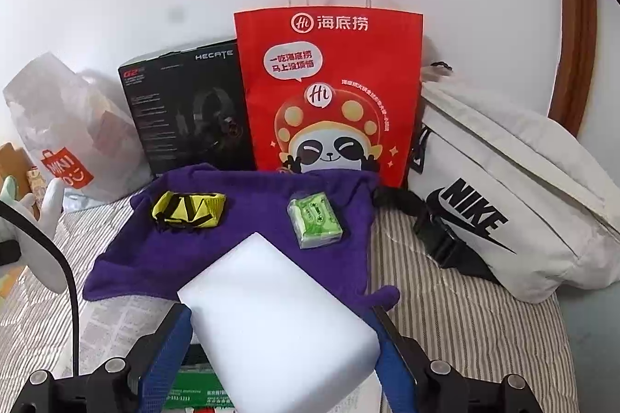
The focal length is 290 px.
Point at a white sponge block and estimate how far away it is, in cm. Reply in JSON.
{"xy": [284, 347], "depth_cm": 9.2}
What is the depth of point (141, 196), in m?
0.414
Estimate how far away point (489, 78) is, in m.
0.325
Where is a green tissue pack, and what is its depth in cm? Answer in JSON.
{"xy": [317, 227], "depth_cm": 34.2}
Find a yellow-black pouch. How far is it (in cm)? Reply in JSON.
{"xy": [180, 211], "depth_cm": 40.9}
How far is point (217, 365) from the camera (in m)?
0.096
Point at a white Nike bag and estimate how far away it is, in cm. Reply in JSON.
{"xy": [500, 171], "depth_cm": 24.2}
